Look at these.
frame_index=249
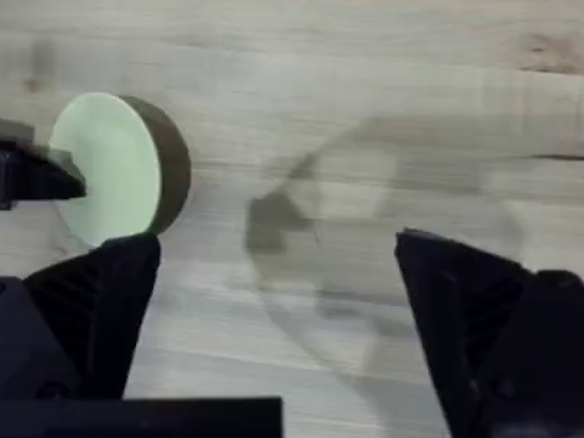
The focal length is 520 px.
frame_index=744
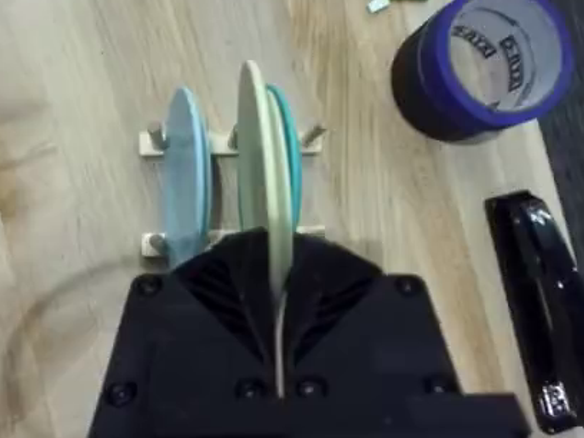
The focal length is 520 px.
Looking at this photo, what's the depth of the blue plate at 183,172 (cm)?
28.9

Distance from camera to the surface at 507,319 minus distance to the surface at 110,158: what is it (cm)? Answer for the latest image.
5.6

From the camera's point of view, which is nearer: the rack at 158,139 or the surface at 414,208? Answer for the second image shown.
rack at 158,139

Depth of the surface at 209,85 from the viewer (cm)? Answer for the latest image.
37.3

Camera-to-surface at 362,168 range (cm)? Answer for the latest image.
39.5

